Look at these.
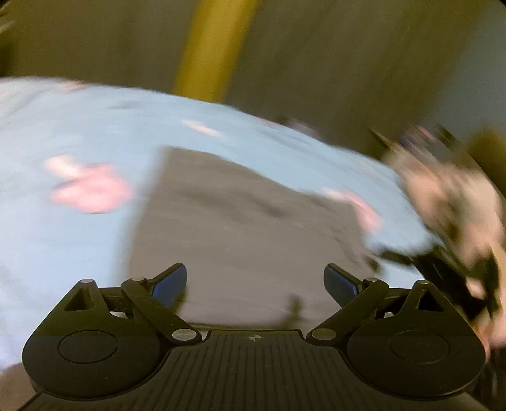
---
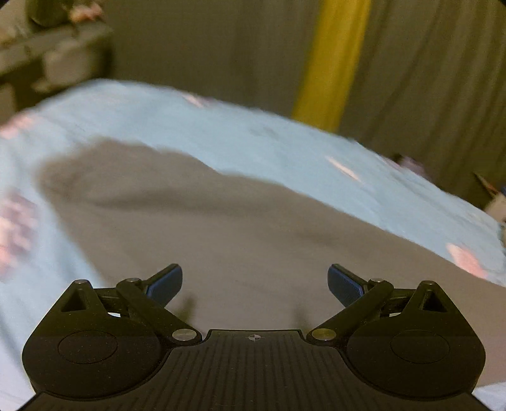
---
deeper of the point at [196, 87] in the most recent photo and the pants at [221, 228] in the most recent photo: the point at [196, 87] in the most recent photo
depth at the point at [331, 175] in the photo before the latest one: 53.0 cm
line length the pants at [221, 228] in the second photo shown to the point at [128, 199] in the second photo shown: 11.4 cm
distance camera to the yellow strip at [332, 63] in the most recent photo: 91.9 cm
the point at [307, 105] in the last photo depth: 109.6 cm
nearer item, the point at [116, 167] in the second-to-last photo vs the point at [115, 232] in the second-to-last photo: the point at [115, 232] in the second-to-last photo
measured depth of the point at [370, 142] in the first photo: 139.5 cm
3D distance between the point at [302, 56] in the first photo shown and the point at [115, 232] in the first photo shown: 121.4 cm
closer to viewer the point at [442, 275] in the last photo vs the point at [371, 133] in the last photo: the point at [442, 275] in the last photo
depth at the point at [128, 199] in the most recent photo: 24.8 cm
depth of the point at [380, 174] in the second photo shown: 49.8 cm
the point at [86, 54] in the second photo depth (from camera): 82.6 cm
